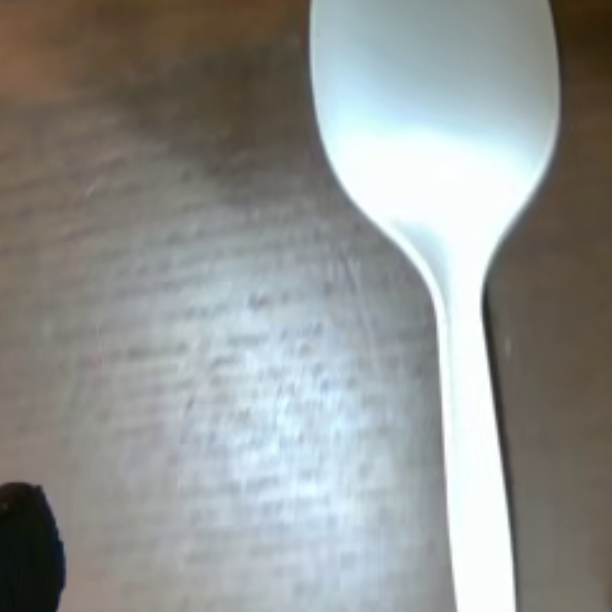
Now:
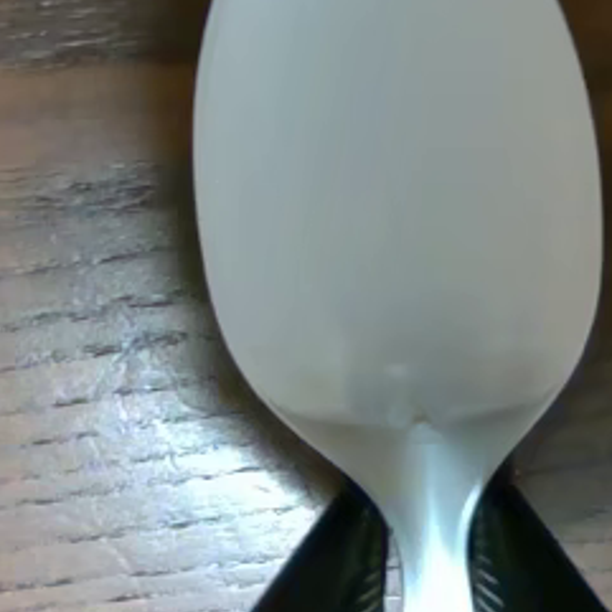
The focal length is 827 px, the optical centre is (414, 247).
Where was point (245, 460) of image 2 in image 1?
[308, 252]
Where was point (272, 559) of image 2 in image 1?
[325, 330]
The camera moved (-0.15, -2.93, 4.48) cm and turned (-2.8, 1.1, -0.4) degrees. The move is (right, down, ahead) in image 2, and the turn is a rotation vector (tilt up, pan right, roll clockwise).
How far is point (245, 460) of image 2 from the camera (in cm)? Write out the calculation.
Match in image 1: (308, 252)
Lens distortion: small
With the camera's turn undone = (308, 252) rotated by (2.8, -1.1, 0.4) degrees = (292, 211)
Disparity in y = 211 - 460 = -249 px
Pixels from centre = 211 - 247 = -36 px
Depth = (focal length * move down - pixels from centre * move ahead) / disparity = (827 * (-2.93) - (-36) * 4.48) / (-249) = (-2423.11 - (-161.28)) / (-249) = -2261.83 / (-249) = 9.1 cm
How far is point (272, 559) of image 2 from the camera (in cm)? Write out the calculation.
Match in image 1: (325, 330)
Lens distortion: small
With the camera's turn undone = (325, 330) rotated by (2.8, -1.1, 0.4) degrees = (309, 289)
Disparity in y = 289 - 559 = -270 px
Pixels from centre = 289 - 247 = 42 px
Depth = (focal length * move down - pixels from centre * move ahead) / disparity = (827 * (-2.93) - 42 * 4.48) / (-270) = (-2423.11 - 188.16) / (-270) = -2611.27 / (-270) = 9.7 cm
